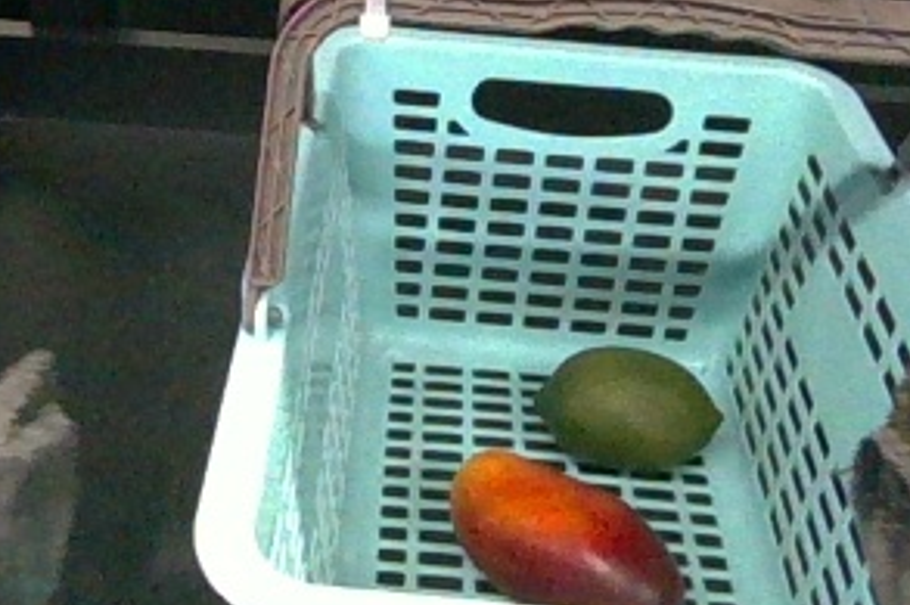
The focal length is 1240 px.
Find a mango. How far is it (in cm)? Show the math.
Position in the image: (563, 532)
Opposite edges: (451, 505), (684, 582)
Size in pixels = sqrt((684 - 451)^2 + (582 - 505)^2) = 245 px
Physical size: about 10.6 cm
Depth = focal length * physical size / size in pixels = 1240 * 10.6 / 245 = 53.6 cm
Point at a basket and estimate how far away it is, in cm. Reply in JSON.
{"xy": [616, 407], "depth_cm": 59.6}
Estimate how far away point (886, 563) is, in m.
0.09
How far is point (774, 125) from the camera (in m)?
0.65
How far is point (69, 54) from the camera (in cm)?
92.8
